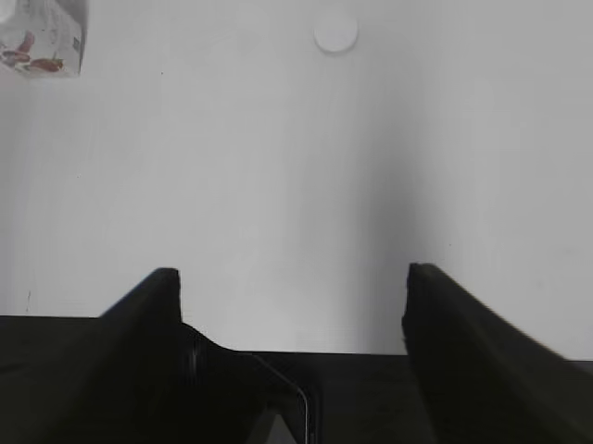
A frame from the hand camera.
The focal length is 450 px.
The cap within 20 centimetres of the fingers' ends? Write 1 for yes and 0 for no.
0
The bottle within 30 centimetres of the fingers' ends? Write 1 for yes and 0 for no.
0
